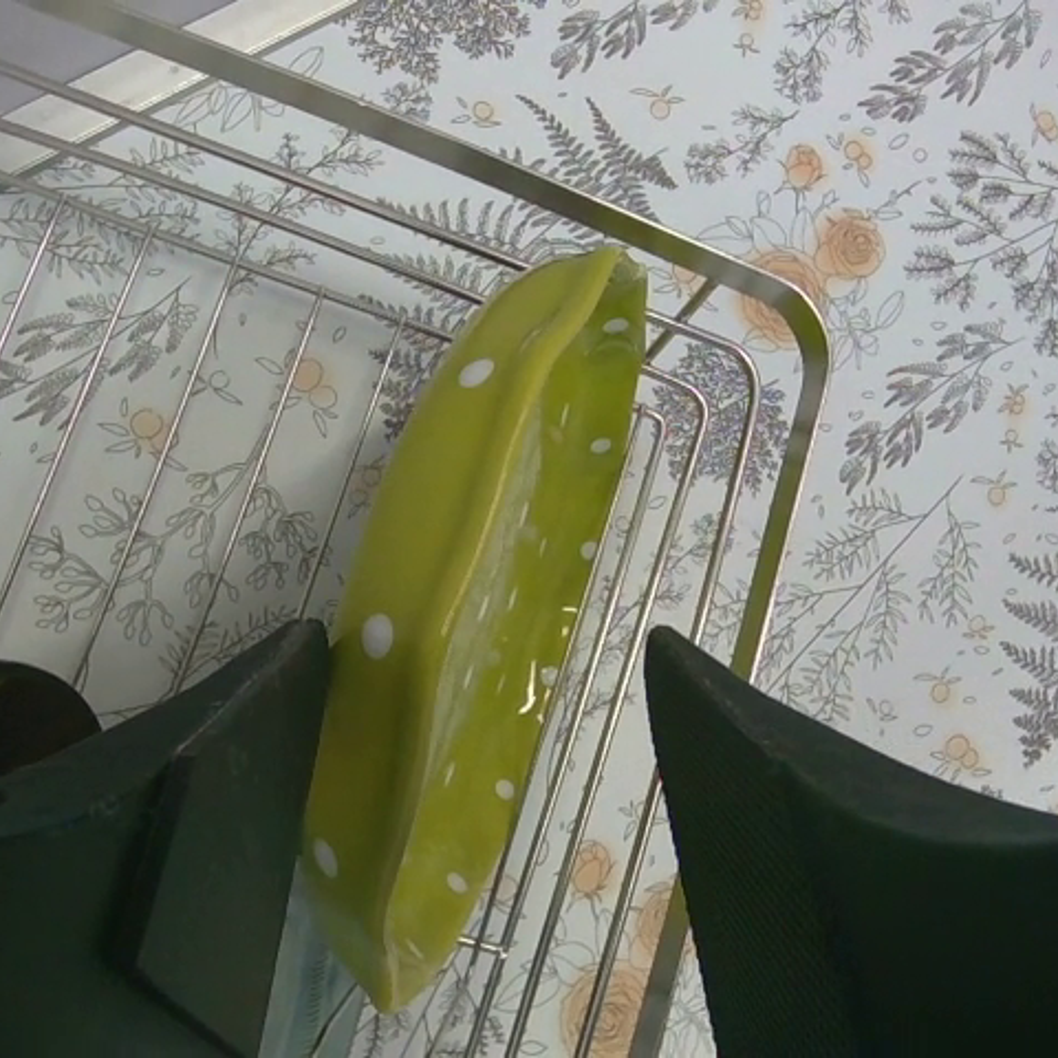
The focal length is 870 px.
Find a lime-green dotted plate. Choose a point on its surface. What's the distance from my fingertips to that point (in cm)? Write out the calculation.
Where the fingertips would meet: at (479, 641), depth: about 14.9 cm
Lime-green dotted plate: at (488, 519), depth: about 14.6 cm
Ahead = object depth - fingertip depth = 14.6 - 14.9 = -0.3 cm
Right of the fingertips: about 0.2 cm
Down from the fingertips: about -2.1 cm
Distance = sqrt(ahead^2 + right^2 + down^2) = sqrt((-0.3)^2 + 0.2^2 + (-2.1)^2) = 2.1 cm
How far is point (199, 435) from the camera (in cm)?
30.3
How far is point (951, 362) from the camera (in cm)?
36.7
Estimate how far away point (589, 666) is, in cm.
32.4
